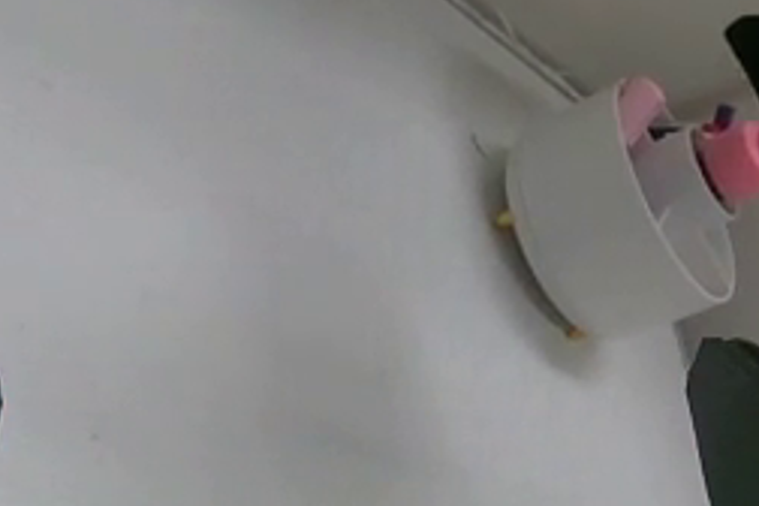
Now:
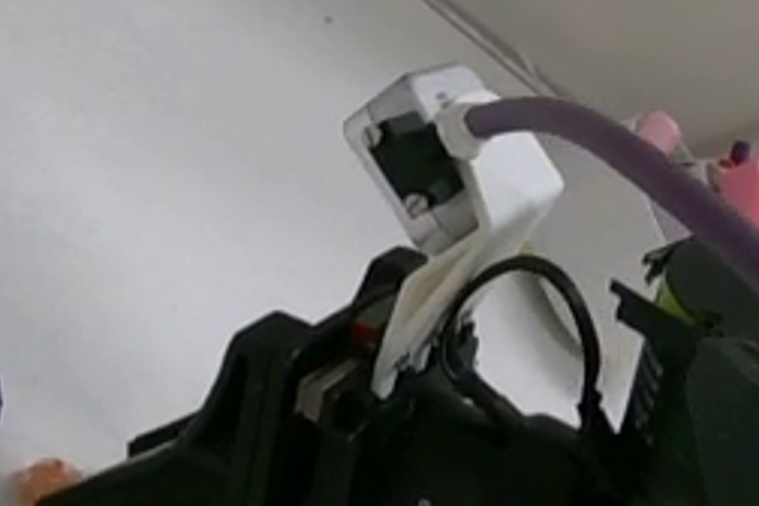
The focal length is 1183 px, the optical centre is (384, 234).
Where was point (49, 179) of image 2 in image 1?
[14, 160]
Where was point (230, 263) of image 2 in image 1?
[205, 242]
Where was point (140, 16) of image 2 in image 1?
out of view
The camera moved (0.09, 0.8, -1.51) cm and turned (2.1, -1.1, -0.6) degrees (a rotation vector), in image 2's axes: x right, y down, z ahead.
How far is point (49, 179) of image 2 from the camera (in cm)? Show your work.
Same point in image 1: (14, 160)
Lens distortion: small
With the camera's turn undone = (14, 160) rotated by (-2.1, 1.1, 0.6) degrees = (40, 200)
Disparity in y = 200 − 179 = 21 px
Pixels from centre = 200 − 234 = -34 px
Depth = (focal length × move down − pixels from centre × move ahead) / disparity = (1183 × 0.8 − (-34) × (-1.51)) / 21 = (946.4 − 51.34) / 21 = 895.06 / 21 = 42.6 cm
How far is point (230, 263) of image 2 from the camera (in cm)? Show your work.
Same point in image 1: (205, 242)
Lens distortion: small
With the camera's turn undone = (205, 242) rotated by (-2.1, 1.1, 0.6) degrees = (228, 284)
Disparity in y = 284 − 263 = 21 px
Pixels from centre = 284 − 234 = 50 px
Depth = (focal length × move down − pixels from centre × move ahead) / disparity = (1183 × 0.8 − 50 × (-1.51)) / 21 = (946.4 − (-75.5)) / 21 = 1021.9 / 21 = 48.7 cm
